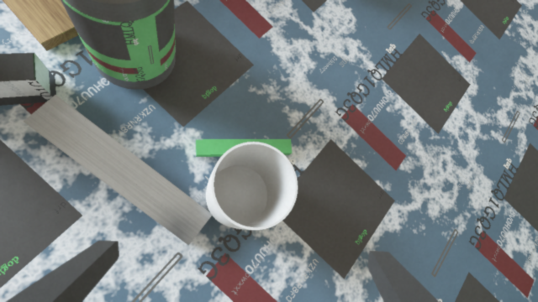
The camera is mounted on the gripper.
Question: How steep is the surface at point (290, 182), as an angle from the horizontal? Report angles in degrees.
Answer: 89

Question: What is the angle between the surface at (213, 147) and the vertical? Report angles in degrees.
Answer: 90

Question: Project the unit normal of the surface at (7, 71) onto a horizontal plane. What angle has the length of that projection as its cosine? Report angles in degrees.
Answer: 90

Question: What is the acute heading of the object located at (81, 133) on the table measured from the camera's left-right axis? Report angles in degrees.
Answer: 36

